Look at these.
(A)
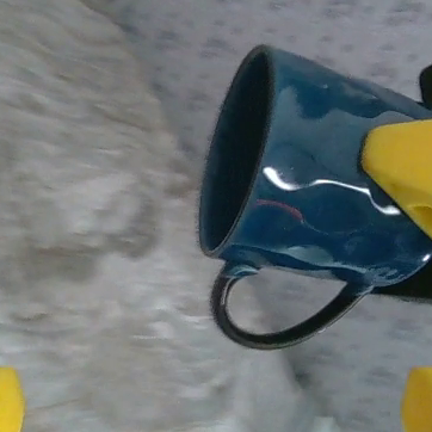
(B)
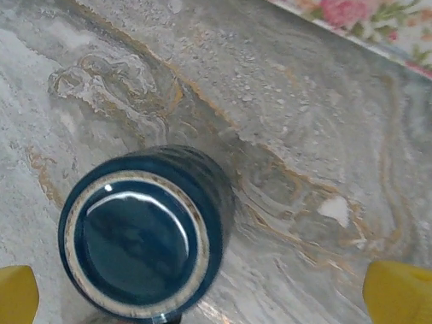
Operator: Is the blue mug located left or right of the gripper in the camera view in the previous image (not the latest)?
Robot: Right
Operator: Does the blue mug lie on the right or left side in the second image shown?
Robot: Left
